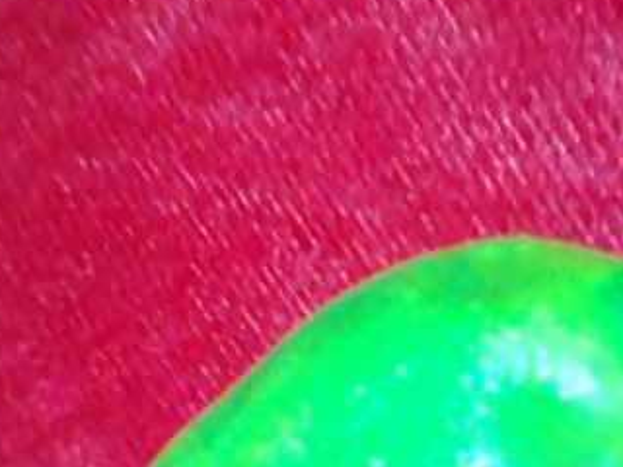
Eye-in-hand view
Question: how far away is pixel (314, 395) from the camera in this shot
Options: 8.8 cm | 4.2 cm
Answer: 8.8 cm

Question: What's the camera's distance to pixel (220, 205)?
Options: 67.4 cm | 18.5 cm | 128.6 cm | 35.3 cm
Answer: 18.5 cm

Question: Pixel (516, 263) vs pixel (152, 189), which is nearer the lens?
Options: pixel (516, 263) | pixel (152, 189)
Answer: pixel (516, 263)

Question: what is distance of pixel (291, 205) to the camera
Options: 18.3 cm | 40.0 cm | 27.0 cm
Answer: 18.3 cm

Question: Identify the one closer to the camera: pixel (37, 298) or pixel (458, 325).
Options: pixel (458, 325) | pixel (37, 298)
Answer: pixel (458, 325)

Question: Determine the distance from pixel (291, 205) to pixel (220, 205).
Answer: 1.1 cm

